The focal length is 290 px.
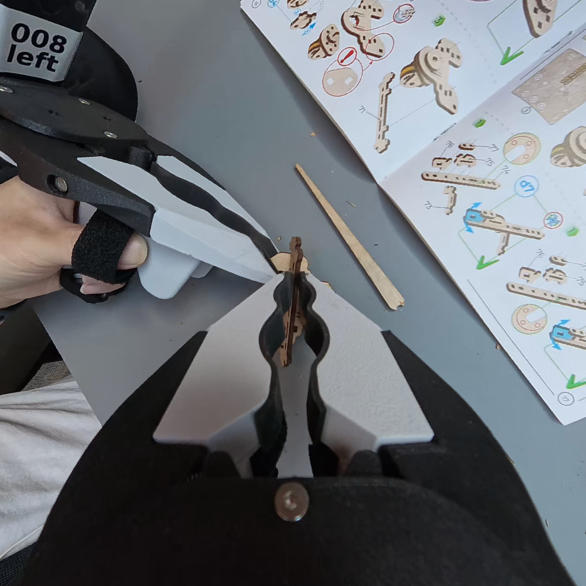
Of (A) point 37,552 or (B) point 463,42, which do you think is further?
(B) point 463,42

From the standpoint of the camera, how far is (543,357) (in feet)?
0.453

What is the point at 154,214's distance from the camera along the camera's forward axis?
12.7 cm

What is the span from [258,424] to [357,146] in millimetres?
150

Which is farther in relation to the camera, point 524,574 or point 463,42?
point 463,42

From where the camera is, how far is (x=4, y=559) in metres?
0.180

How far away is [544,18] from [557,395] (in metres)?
0.178

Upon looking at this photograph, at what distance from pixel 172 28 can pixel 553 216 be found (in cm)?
26.7

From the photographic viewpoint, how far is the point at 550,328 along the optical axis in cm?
13.7

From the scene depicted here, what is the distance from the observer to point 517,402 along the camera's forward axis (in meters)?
0.142

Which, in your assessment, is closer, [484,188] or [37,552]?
[37,552]

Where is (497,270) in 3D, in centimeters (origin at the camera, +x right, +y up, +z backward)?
(10.2, 1.1, -14.3)

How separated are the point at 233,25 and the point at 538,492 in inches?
12.76

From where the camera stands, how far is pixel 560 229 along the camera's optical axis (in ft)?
0.444

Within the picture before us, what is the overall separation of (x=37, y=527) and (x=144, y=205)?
0.243 m

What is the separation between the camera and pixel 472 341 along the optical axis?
149mm

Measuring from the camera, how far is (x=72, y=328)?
0.235 m

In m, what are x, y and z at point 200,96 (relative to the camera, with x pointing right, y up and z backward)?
(-0.063, 0.134, -0.202)

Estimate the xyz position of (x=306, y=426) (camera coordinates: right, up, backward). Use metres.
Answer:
(0.008, -0.083, -0.176)

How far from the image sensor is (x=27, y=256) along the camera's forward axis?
0.486 feet

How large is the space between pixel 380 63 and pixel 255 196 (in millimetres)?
98
